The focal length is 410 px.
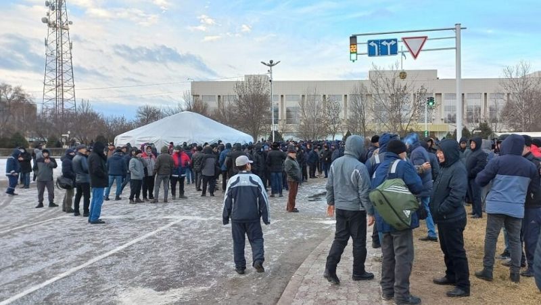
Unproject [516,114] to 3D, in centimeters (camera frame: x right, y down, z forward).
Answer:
(1907, -290, 3156)

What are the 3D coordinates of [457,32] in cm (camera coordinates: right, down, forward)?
(686, -438, 1496)

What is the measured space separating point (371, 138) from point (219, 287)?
15.2 ft

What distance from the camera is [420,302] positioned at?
461 cm

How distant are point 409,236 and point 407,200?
47cm

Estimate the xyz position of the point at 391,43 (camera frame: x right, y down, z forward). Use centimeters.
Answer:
(478, -427, 1606)

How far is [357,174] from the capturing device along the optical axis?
5.35 m

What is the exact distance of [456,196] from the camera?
4828mm

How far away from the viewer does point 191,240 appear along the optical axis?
323 inches

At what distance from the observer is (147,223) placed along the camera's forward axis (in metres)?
9.98

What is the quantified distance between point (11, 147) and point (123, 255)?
45.3 metres

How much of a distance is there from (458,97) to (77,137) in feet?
160

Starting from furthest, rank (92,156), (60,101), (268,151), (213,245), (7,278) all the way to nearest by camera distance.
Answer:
(60,101) → (268,151) → (92,156) → (213,245) → (7,278)

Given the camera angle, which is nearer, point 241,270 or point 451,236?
point 451,236

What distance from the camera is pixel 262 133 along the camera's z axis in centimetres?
4528

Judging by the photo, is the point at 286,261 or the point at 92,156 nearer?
the point at 286,261

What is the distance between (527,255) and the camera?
18.5 feet

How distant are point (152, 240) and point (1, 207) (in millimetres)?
7708

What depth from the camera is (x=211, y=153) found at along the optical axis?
1563 cm

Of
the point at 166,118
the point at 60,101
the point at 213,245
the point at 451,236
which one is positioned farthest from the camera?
the point at 60,101

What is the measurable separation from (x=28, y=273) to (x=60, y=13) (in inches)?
2555

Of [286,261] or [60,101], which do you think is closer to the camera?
[286,261]

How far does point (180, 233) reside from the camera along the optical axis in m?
8.87
